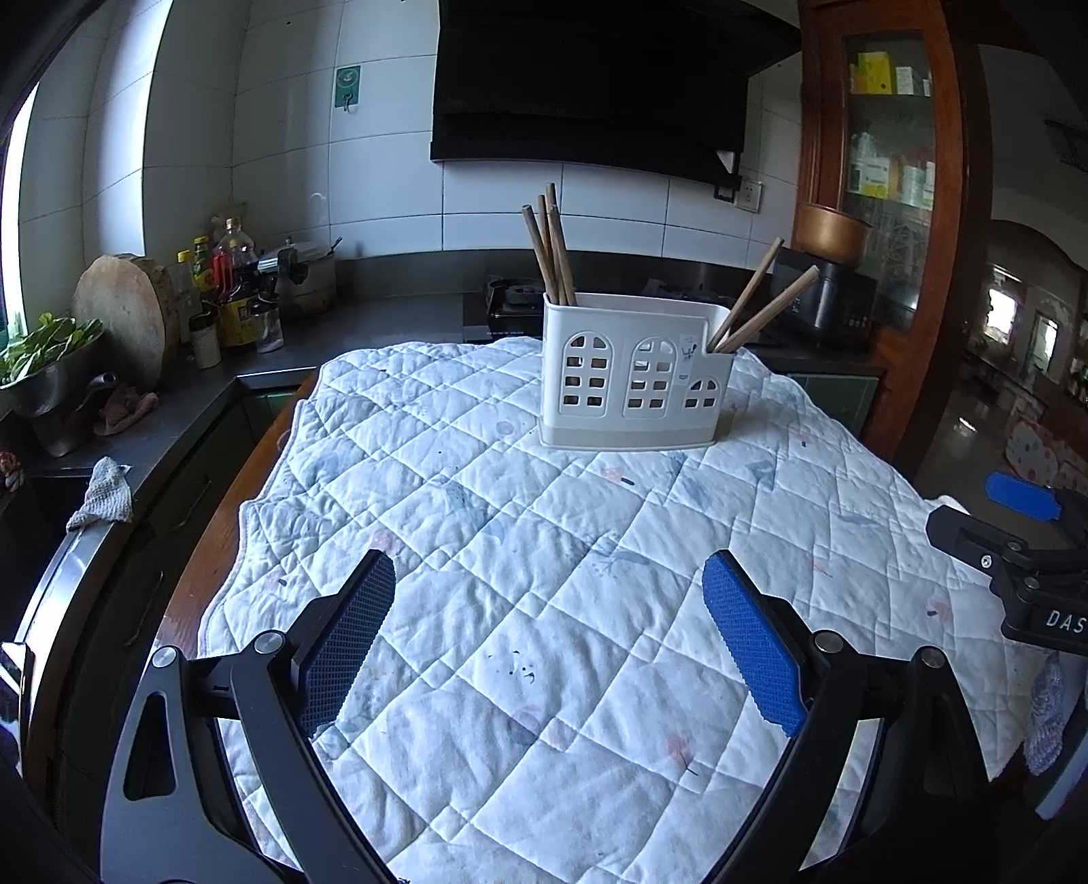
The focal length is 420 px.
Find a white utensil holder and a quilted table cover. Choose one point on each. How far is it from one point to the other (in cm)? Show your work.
White utensil holder: pixel (632, 379), depth ≈ 38.0 cm
Quilted table cover: pixel (549, 710), depth ≈ 19.4 cm
Difference in the image plane ≈ 21.7 cm
Depth difference = 38.0 − 19.4 = 18.6 cm
Distance = √(difference in the image plane² + depth difference²) = √(21.7² + 18.6²) = 28.6 cm
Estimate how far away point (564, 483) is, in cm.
36.8
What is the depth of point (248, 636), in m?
0.200
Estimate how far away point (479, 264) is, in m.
1.078
